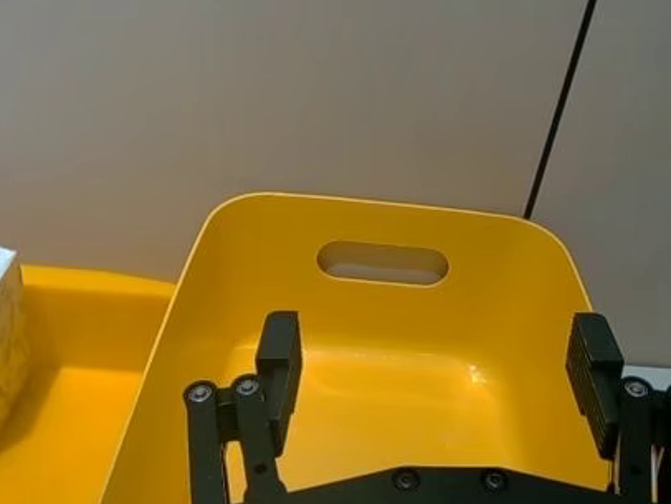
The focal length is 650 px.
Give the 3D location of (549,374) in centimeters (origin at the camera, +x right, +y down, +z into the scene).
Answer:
(12.2, 7.0, 36.5)

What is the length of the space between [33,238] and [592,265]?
1.128 ft

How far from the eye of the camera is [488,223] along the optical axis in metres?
0.378

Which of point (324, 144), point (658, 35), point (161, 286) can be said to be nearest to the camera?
point (658, 35)

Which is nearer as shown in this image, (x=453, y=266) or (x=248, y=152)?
(x=248, y=152)

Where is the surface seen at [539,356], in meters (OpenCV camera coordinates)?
(0.121, 0.062, 0.380)

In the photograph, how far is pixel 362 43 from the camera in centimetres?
31.5

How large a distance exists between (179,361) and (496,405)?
0.206 meters

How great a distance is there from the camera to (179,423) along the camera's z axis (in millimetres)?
328

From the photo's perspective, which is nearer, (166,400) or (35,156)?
(166,400)

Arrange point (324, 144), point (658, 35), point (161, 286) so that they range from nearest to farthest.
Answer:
point (658, 35) < point (324, 144) < point (161, 286)

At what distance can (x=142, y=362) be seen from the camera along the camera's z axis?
408 mm

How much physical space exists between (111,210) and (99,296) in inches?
2.03

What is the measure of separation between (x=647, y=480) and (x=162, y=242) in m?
0.329

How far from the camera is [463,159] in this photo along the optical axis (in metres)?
0.355

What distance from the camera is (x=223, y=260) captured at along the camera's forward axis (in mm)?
379

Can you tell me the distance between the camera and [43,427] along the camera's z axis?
1.263 ft

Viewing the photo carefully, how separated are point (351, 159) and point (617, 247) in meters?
0.173

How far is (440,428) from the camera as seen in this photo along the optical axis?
407mm

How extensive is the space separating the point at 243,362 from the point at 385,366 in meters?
0.092

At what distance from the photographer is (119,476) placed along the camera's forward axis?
251 mm

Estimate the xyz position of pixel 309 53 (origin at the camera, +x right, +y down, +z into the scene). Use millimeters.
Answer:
(-13, -99, 320)

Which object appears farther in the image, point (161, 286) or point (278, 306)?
point (278, 306)
